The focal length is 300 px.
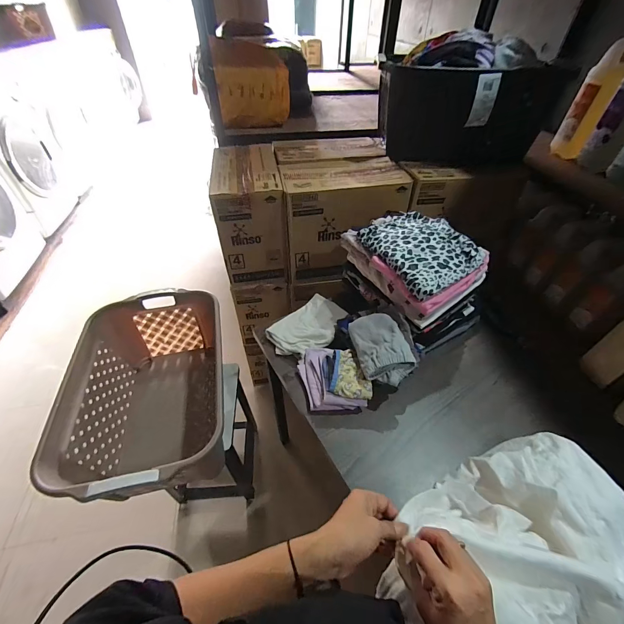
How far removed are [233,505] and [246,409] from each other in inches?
14.69

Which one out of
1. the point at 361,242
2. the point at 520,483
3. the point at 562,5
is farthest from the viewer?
the point at 562,5

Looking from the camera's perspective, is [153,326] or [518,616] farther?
[153,326]

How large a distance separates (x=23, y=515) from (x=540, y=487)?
1707mm

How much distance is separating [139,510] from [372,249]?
1.358m

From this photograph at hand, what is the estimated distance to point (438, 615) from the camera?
0.289 m

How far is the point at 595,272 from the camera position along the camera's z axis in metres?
1.046

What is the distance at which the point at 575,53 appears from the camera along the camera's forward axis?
1.144m

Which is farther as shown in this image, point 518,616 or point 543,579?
point 543,579

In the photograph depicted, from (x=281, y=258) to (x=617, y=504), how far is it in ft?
3.090

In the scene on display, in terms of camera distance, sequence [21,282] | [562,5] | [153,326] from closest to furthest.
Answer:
[153,326]
[562,5]
[21,282]

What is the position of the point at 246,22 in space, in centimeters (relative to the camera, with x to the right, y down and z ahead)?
(-44.4, -197.5, 206.0)

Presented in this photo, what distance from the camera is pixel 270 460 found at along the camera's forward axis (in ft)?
4.483

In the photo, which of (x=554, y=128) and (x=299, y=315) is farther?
(x=554, y=128)

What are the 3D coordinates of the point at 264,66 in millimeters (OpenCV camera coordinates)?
(-185, -962, 1185)

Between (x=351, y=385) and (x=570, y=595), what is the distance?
0.417 m

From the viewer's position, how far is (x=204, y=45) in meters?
1.021

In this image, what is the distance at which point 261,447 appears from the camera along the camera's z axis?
1.396 meters

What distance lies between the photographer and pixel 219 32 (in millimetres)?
1900

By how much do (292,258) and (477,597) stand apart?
2.972 ft

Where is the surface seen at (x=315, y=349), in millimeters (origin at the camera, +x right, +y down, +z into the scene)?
(10, 98, 790)

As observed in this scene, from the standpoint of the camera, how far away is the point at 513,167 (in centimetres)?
100.2

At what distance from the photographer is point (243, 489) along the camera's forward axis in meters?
1.254
